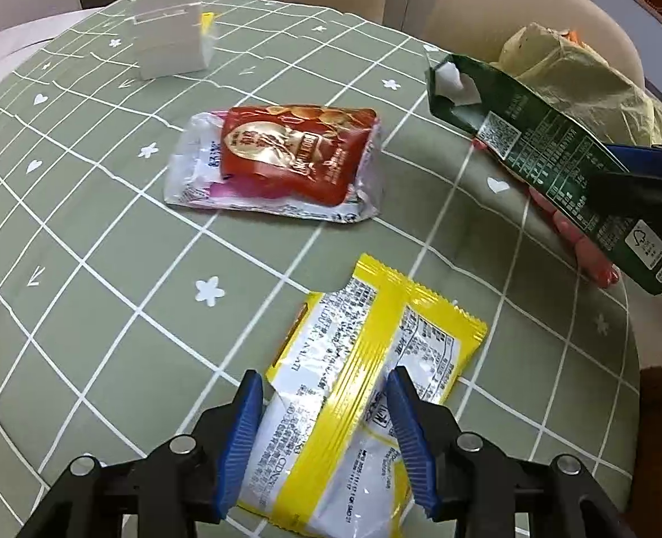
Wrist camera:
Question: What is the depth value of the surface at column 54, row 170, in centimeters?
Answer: 17.1

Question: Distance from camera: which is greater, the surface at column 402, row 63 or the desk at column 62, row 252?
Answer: surface at column 402, row 63

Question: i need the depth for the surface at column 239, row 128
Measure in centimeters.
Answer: 16.7

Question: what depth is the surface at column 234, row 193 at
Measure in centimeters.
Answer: 16.3

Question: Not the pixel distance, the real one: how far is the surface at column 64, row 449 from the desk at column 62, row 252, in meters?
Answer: 0.101

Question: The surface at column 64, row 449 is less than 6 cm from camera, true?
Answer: Nope

